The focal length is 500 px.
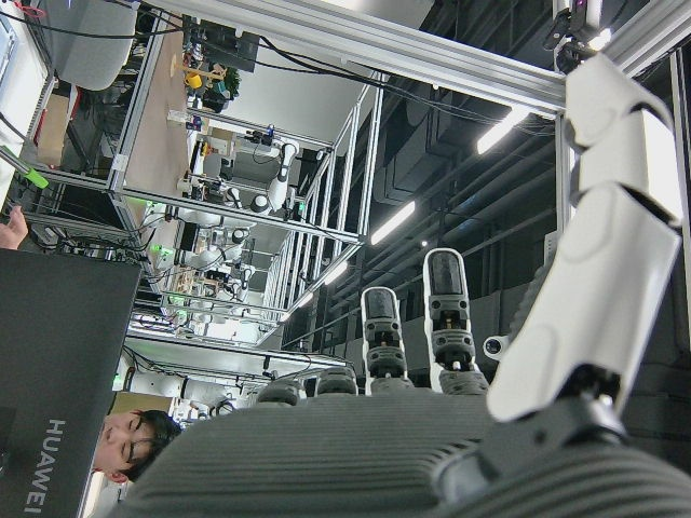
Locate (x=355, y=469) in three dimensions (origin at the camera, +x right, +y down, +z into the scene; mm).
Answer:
(2, 42, 101)

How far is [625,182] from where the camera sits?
0.351ft

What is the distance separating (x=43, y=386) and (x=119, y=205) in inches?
76.12

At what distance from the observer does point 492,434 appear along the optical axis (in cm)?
10.1

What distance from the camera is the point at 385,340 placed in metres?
0.277

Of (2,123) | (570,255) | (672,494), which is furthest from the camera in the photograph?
(2,123)

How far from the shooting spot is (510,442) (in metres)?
0.096

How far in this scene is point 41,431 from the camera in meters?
0.613

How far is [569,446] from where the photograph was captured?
0.086 metres

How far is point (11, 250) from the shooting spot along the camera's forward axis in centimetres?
68.3

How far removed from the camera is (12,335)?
2.114 feet

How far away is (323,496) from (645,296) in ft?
0.245

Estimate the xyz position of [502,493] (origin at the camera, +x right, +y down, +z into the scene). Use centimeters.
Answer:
(2.7, 4.1, 8.8)

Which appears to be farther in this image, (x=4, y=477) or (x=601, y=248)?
(x=4, y=477)

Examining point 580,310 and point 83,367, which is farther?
point 83,367

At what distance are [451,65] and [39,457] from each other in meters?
1.147

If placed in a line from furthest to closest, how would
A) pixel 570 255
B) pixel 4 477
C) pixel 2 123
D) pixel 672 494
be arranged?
1. pixel 2 123
2. pixel 4 477
3. pixel 570 255
4. pixel 672 494

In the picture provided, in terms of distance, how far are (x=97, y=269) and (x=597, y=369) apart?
0.715 m

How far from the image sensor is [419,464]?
0.337ft

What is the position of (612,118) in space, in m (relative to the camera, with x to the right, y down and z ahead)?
(0.065, -0.035, 0.122)

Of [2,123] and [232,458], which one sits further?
[2,123]

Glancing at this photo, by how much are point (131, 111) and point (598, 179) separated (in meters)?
2.466
